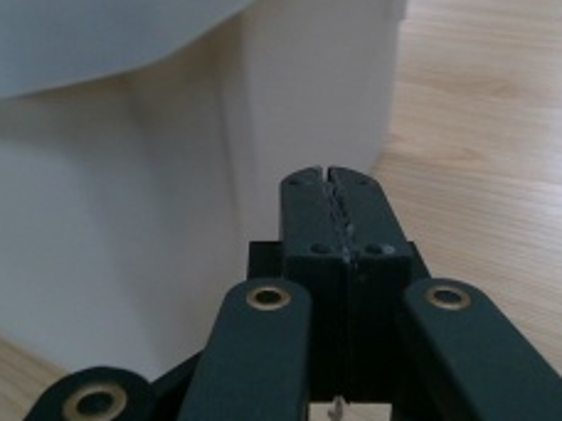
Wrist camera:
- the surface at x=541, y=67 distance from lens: 28.5 cm
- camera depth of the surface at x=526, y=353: 6.2 cm
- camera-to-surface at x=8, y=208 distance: 11.9 cm
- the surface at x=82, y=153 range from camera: 9.8 cm
